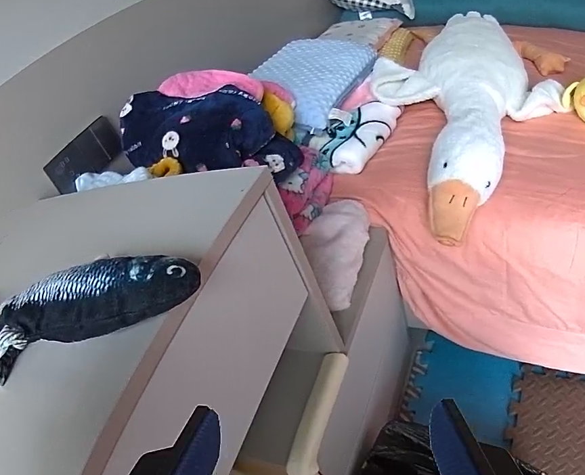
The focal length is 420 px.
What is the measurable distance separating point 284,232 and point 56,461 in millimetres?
309

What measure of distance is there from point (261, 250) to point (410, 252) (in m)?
0.439

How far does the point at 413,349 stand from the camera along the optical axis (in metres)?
1.013

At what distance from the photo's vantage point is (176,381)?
0.979 feet

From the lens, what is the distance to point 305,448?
1.633 feet

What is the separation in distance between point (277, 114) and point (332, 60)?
0.360 m

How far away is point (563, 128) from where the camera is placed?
782mm

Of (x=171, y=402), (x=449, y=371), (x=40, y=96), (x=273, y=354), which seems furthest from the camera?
(x=449, y=371)

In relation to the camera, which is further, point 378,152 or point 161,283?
point 378,152

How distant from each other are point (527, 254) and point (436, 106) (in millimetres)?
469

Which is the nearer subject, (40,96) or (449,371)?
(40,96)

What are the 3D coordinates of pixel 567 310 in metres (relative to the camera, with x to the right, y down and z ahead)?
(0.538, 0.125, 0.678)

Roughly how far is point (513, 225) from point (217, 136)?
515 millimetres

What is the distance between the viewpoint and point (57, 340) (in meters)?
0.273

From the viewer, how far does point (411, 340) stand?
99.8 centimetres

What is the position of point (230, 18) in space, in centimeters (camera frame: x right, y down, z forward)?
(-18.9, -65.2, 109.9)

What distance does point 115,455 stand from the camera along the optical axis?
9.36 inches

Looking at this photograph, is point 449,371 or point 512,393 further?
point 449,371

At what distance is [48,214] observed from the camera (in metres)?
0.567

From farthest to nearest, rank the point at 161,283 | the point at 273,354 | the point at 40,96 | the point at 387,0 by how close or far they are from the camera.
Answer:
the point at 387,0
the point at 40,96
the point at 273,354
the point at 161,283

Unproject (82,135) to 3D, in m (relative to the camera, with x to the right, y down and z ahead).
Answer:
(-0.406, -0.211, 0.723)

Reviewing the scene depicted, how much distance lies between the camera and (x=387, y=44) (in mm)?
1300

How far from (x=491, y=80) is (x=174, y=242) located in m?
0.788
